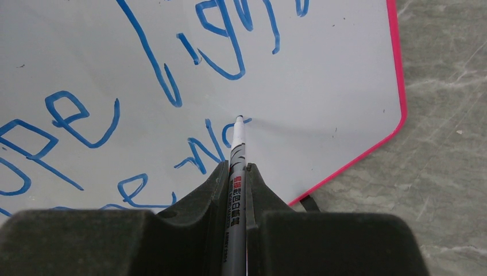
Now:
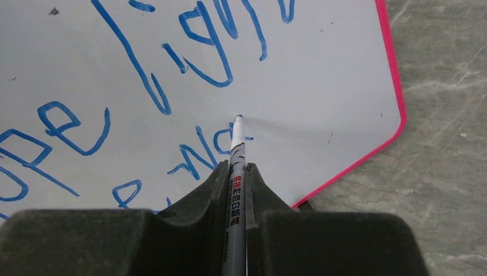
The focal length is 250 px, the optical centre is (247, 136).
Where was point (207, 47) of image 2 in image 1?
[221, 38]
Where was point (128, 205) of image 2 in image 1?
[133, 200]
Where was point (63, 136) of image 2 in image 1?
[70, 128]
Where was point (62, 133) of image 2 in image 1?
[70, 125]
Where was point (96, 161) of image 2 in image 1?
[102, 154]
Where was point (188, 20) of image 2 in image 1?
[204, 10]
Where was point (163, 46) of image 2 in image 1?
[178, 36]
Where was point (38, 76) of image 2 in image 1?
[47, 64]
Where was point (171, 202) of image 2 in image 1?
[176, 197]
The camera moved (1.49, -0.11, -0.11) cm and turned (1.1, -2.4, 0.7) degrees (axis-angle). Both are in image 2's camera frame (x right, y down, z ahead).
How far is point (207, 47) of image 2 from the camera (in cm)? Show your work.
In image 1: (221, 38)
Lens distortion: small
Corrected for the turn = (221, 38) rotated by (-1.1, 2.4, -0.7) degrees = (231, 44)
Shift in x = 231 - 207 = 24 px
Pixels from centre = 231 - 247 = -16 px
Depth = (focal length × move right - pixels from centre × move ahead) / shift = (250 × 1.49 - (-16) × (-0.11)) / 24 = (372.5 - 1.76) / 24 = 370.74 / 24 = 15.4 cm
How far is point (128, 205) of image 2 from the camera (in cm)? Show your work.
In image 1: (133, 200)
Lens distortion: small
Corrected for the turn = (133, 200) rotated by (-1.1, 2.4, -0.7) degrees = (146, 205)
Shift in x = 146 - 128 = 18 px
Pixels from centre = 146 - 247 = -101 px
Depth = (focal length × move right - pixels from centre × move ahead) / shift = (250 × 1.49 - (-101) × (-0.11)) / 18 = (372.5 - 11.11) / 18 = 361.39 / 18 = 20.1 cm
